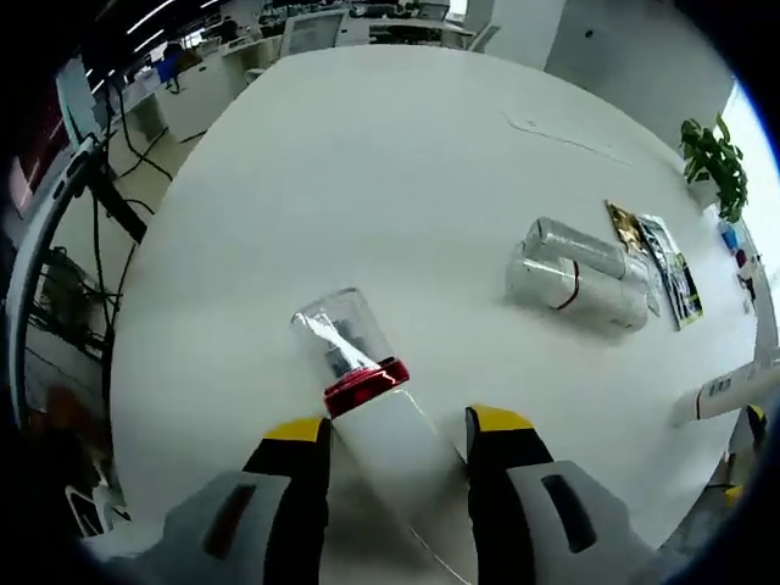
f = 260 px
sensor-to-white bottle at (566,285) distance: 13.5 cm
